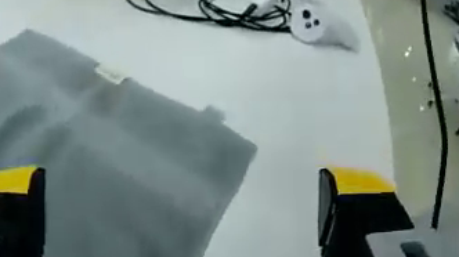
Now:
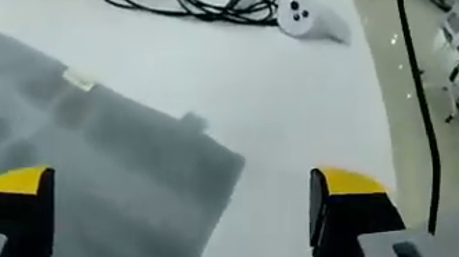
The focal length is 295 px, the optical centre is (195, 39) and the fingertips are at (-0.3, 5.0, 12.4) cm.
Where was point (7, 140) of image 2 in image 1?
[43, 124]
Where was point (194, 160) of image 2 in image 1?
[211, 147]
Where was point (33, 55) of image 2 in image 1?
[66, 52]
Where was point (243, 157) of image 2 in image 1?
[255, 145]
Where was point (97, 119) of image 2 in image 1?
[126, 109]
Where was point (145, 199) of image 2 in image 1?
[168, 178]
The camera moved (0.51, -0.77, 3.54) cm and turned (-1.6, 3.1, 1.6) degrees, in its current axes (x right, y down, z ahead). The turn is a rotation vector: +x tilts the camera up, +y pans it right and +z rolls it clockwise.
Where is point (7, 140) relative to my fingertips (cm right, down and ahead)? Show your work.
Match in image 1: (43, 124)
Lens distortion: too large to triangulate
Depth by eye ~ 20.2 cm
Right of the camera ~ -15.9 cm
Down from the camera ~ 8.6 cm
From the fingertips = (right, down, depth) - fingertips = (-15.9, 8.6, 20.2) - (-0.3, 5.0, 12.4) = (-15.6, 3.6, 7.8) cm
Between the fingers? no
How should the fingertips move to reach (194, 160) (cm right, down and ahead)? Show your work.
Match in image 1: (211, 147)
Lens distortion: too large to triangulate
Depth by eye ~ 22.6 cm
Right of the camera ~ -0.1 cm
Down from the camera ~ 9.9 cm
From the fingertips = (right, down, depth) - fingertips = (-0.1, 9.9, 22.6) - (-0.3, 5.0, 12.4) = (0.2, 4.9, 10.2) cm
Between the fingers? no
